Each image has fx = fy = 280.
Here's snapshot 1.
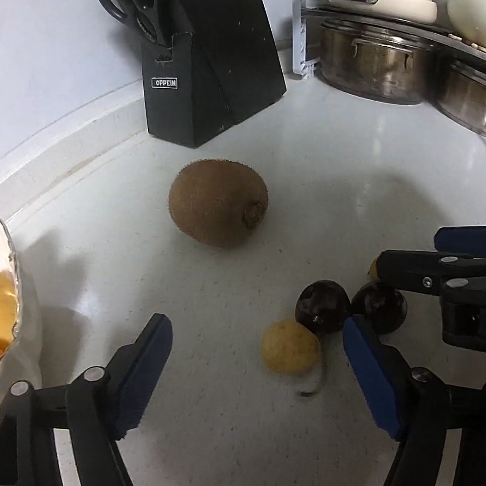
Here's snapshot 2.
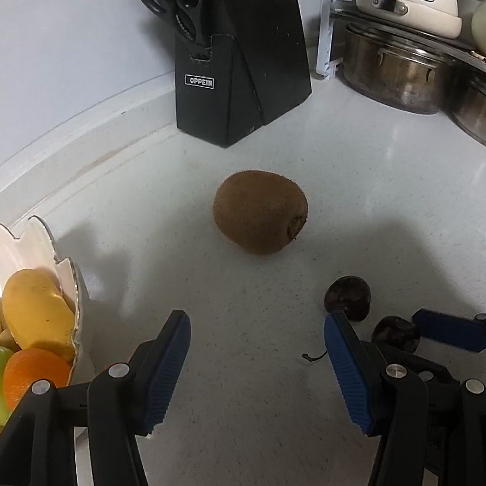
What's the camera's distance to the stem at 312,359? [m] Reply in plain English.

Approximately 0.156 m.

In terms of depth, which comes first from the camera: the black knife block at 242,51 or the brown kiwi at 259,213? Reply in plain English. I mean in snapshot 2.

Looks like the brown kiwi.

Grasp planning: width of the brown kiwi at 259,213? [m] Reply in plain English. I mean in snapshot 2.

Something like 0.060 m.

